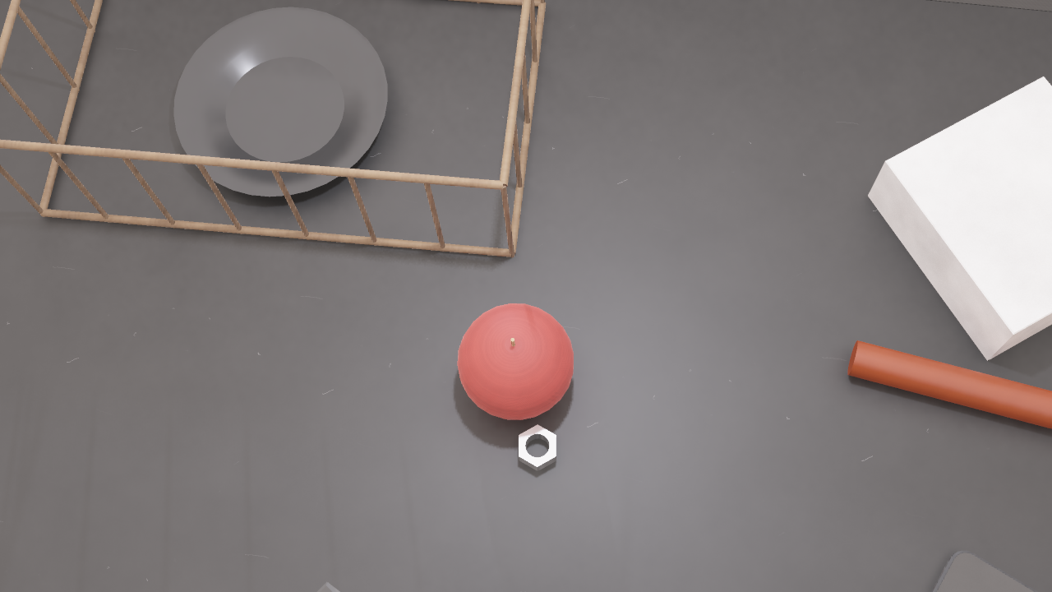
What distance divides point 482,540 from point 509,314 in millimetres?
155

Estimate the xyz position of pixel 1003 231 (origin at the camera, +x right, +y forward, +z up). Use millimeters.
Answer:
(324, 853, 44)

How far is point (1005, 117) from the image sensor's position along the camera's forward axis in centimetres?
88.4

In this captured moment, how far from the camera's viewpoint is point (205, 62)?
0.97 metres

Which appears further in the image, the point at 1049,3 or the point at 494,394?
the point at 1049,3

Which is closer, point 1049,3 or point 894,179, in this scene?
point 894,179

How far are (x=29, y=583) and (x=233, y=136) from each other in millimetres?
354

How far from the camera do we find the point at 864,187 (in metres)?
0.93

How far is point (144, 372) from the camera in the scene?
90.2cm

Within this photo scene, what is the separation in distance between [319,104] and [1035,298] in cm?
53.7

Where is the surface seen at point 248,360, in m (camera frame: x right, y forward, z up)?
(-0.199, 0.902, -0.046)

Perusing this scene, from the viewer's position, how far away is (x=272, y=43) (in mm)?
985

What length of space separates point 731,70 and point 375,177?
31.5cm

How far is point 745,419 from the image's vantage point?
87.3 cm

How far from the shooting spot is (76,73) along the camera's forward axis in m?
0.98

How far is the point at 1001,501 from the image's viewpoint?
846 mm

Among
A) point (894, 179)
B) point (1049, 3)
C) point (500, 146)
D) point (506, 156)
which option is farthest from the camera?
point (1049, 3)
